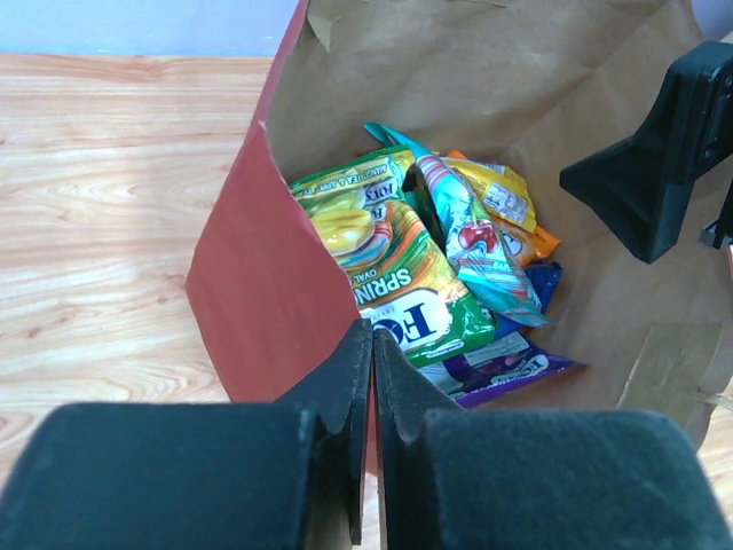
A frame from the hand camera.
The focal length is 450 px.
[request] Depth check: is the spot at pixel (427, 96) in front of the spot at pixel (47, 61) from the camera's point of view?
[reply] Yep.
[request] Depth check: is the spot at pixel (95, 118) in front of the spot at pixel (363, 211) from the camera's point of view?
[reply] Nope.
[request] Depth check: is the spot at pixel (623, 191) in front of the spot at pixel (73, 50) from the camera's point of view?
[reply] Yep.
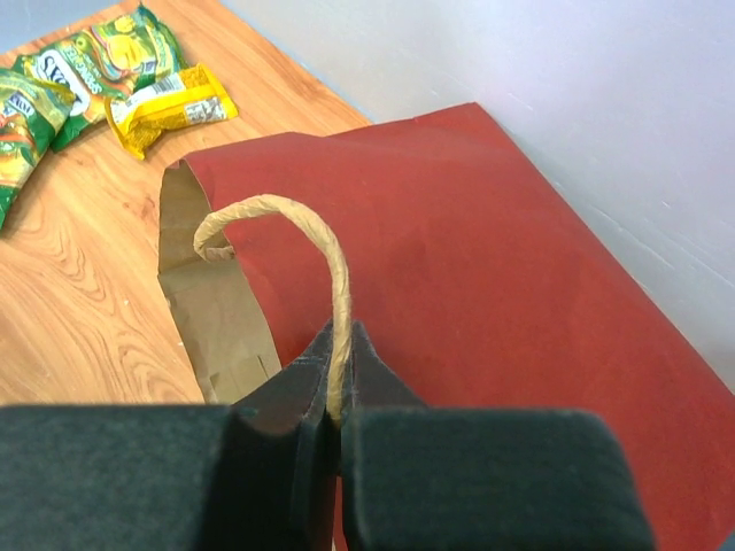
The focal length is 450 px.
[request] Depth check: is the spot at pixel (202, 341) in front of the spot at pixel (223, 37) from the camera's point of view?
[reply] Yep.
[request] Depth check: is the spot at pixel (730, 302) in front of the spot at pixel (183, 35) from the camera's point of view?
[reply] Yep.
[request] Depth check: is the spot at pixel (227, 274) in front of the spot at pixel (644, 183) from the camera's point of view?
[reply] Nope.
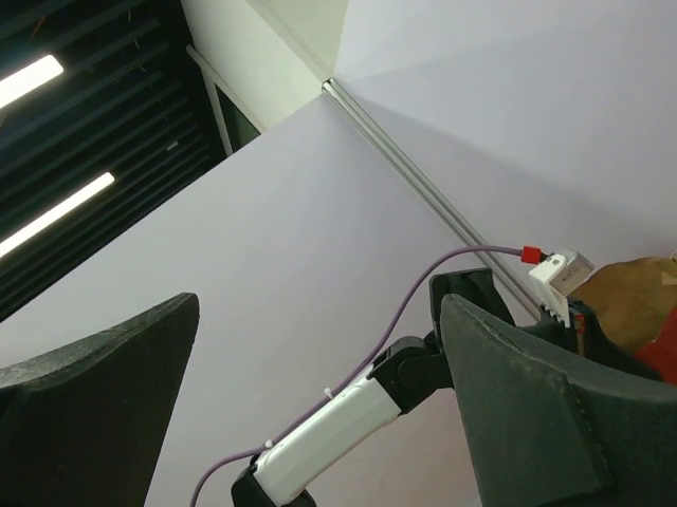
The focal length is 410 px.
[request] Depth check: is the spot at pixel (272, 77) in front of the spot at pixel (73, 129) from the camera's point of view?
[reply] Yep.
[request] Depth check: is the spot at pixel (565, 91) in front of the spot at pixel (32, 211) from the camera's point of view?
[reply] Yep.
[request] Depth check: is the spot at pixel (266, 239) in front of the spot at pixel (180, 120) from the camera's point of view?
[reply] Yep.
